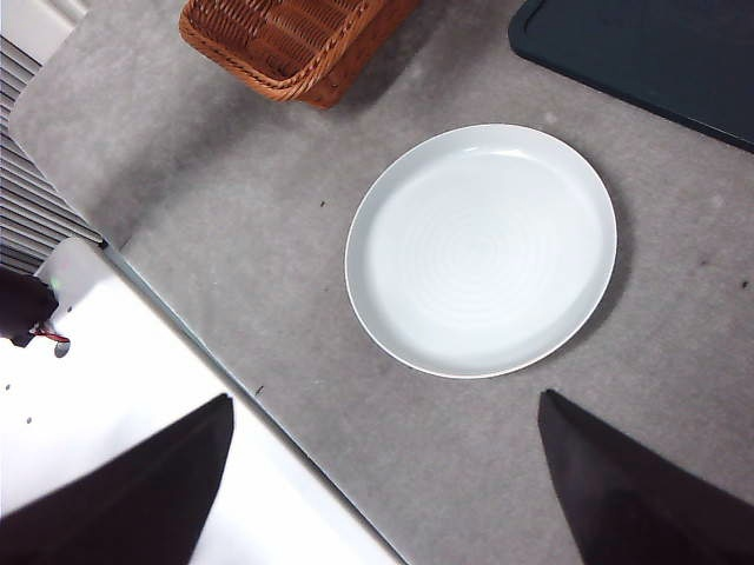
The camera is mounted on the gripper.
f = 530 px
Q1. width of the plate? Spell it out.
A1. eighteen centimetres

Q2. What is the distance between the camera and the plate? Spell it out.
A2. thirty-eight centimetres

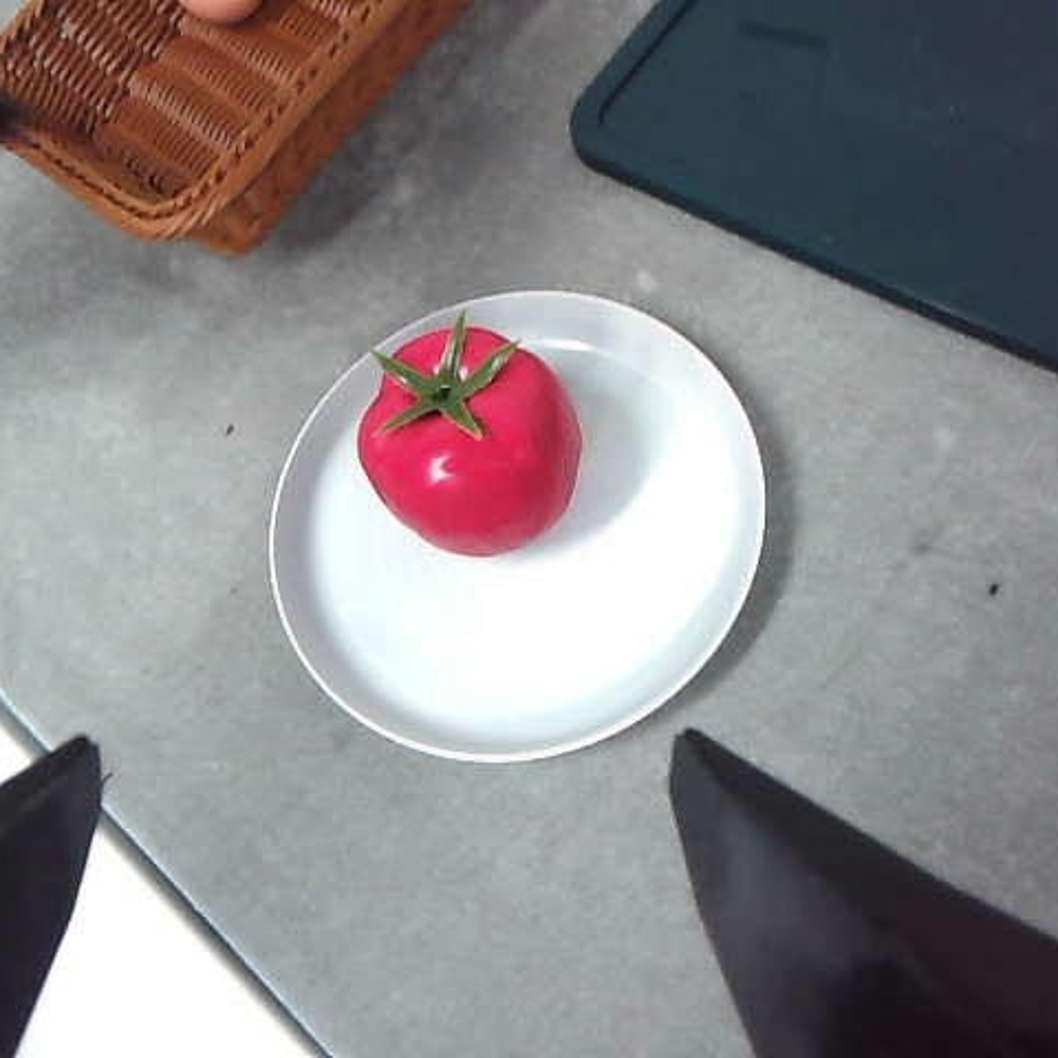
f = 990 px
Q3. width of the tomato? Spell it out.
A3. seven centimetres

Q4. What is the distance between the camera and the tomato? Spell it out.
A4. thirty-two centimetres

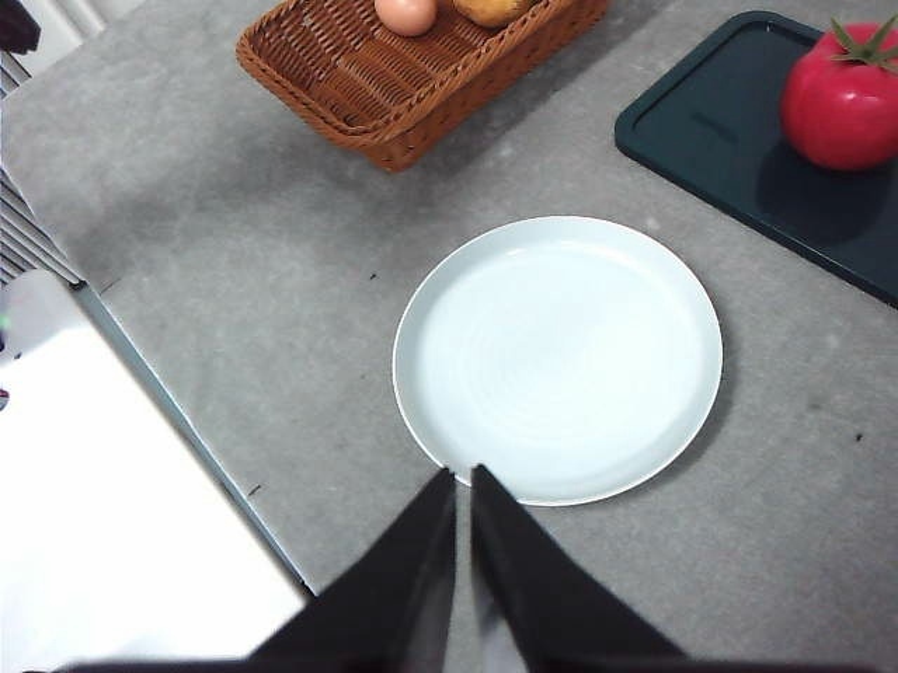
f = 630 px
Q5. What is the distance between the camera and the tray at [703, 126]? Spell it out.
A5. forty-three centimetres

